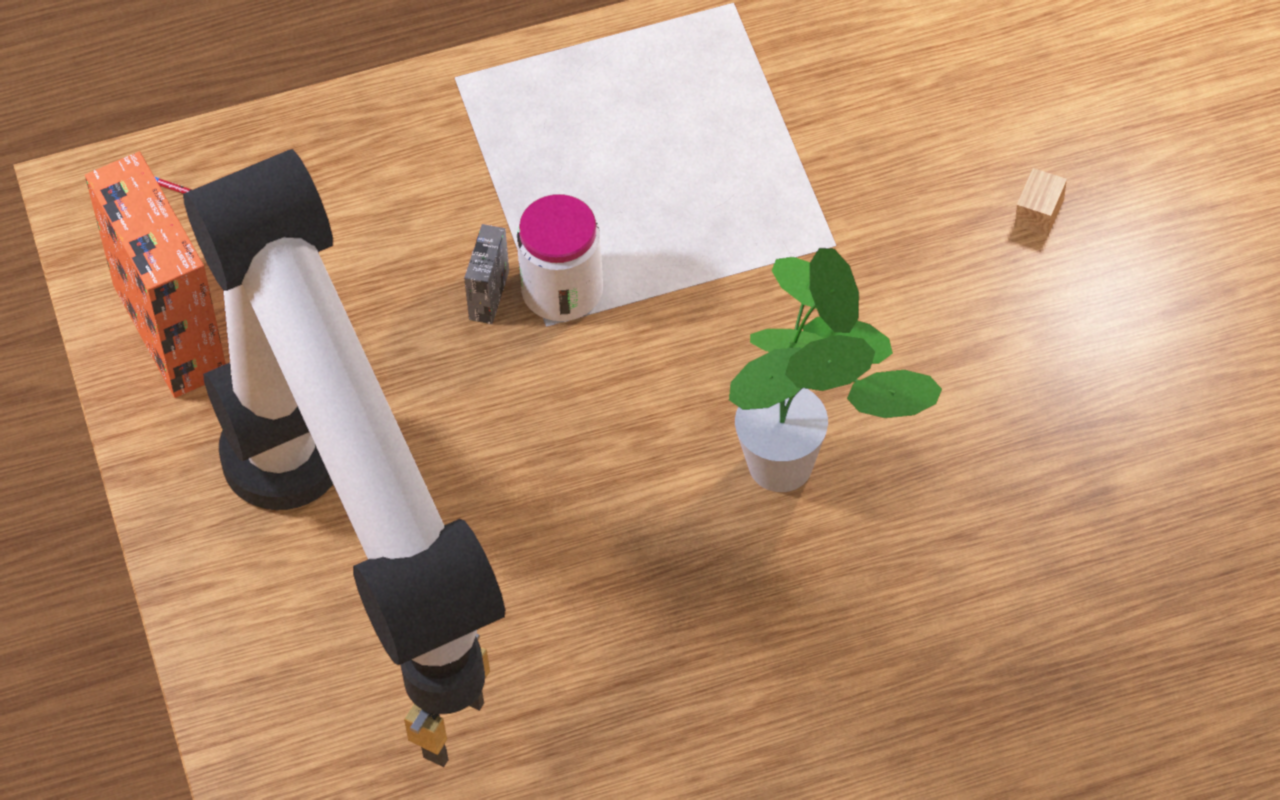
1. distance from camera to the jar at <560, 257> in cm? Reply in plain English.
385cm from the camera.
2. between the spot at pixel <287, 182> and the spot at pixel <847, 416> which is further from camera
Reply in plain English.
The farther one is the spot at pixel <847, 416>.
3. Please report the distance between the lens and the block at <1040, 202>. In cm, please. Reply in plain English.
It's roughly 397cm from the lens.
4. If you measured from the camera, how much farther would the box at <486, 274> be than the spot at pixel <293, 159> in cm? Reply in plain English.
Around 55cm, I think.
